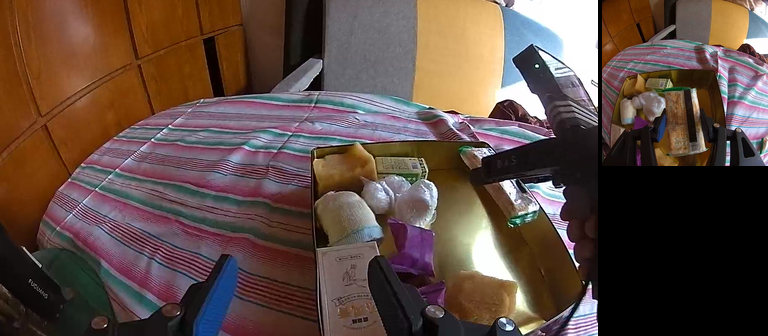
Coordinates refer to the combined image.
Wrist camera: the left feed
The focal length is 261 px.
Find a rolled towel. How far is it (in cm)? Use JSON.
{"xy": [343, 218], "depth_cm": 25.1}
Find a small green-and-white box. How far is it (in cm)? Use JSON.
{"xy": [400, 168], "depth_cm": 32.1}
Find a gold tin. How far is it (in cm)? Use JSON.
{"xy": [510, 245], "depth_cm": 23.9}
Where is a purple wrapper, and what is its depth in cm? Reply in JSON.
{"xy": [413, 245], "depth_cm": 22.1}
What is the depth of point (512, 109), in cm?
57.7
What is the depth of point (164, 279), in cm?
25.2
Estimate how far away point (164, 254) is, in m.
0.280
